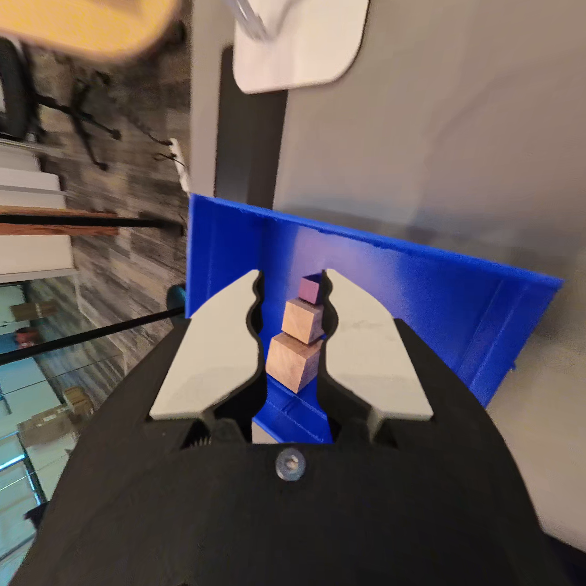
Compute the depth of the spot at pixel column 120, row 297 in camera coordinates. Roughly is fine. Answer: I'd say 99 inches.
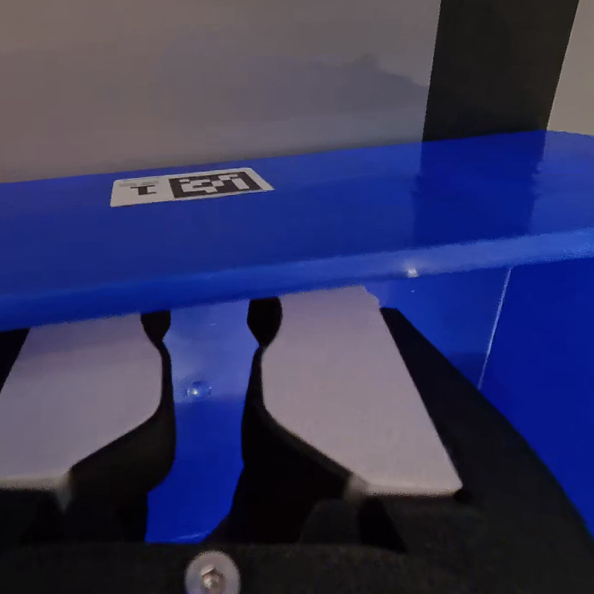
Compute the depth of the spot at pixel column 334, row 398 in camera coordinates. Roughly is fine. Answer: I'd say 3 inches.
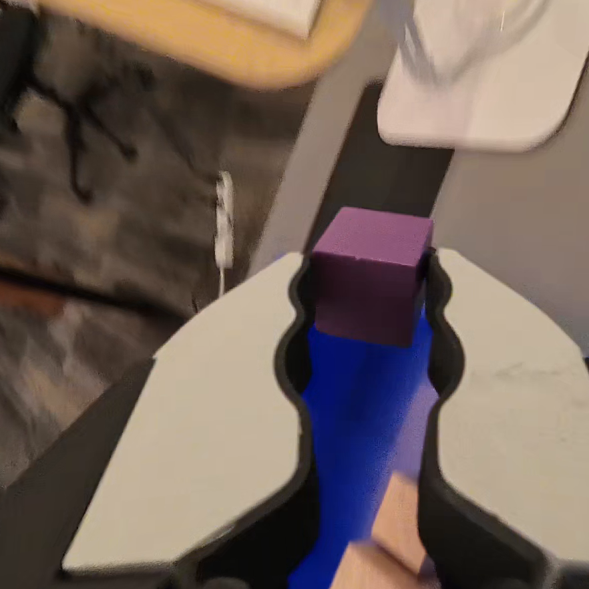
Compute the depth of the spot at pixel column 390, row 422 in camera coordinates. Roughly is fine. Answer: I'd say 15 inches.
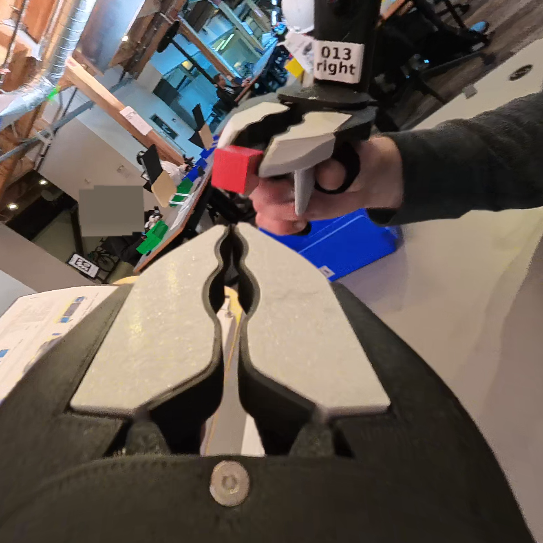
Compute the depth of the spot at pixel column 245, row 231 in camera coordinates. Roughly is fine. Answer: I'd say 5 inches.
